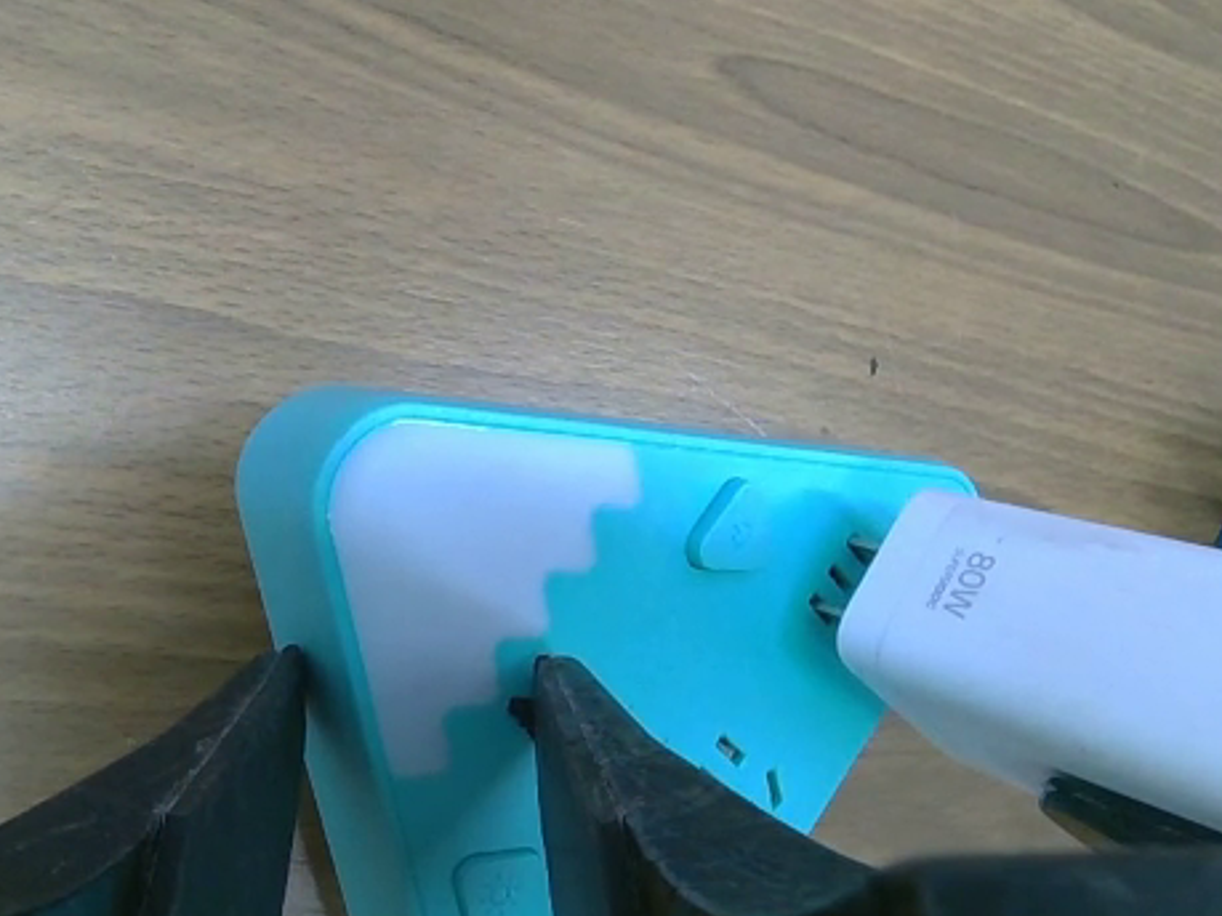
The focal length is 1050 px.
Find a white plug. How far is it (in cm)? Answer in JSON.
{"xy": [1047, 645], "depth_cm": 13.4}
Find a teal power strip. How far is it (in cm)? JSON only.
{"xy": [437, 544], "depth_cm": 13.8}
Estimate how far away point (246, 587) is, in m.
0.18
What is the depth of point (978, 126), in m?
0.23
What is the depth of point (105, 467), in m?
0.17
